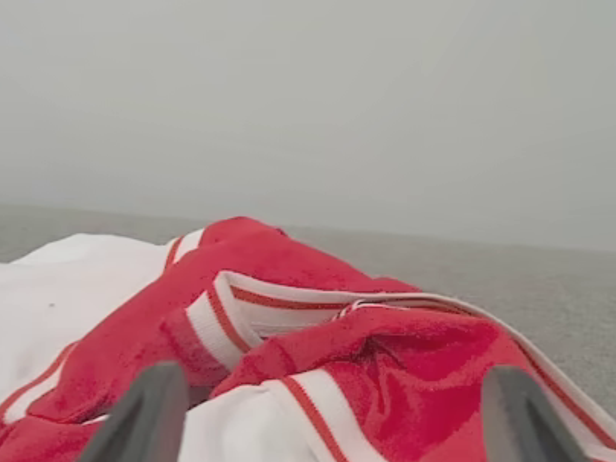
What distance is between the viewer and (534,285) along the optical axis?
0.360m

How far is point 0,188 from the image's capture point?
679 millimetres

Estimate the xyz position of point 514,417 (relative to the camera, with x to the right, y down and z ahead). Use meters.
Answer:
(0.026, 0.024, 0.094)

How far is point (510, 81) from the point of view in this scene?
56.3 cm

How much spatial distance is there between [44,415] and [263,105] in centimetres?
40.9

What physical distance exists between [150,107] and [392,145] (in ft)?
0.656

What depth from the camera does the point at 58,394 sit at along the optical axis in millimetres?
236

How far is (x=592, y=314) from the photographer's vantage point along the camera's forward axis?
0.334 m

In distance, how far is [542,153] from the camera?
582 millimetres

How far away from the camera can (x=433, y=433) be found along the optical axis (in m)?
0.212

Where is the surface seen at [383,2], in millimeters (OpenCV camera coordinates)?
(54, -165, 555)

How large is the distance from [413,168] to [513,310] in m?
0.283

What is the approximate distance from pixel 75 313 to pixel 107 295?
0.018 metres

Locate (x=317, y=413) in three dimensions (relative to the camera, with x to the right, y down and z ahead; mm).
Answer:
(3, 53, 218)

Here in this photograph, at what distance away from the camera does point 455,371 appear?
0.218m

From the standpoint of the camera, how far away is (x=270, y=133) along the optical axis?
2.023 feet

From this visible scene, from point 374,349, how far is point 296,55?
396 mm

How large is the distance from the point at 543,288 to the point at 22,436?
23.9cm
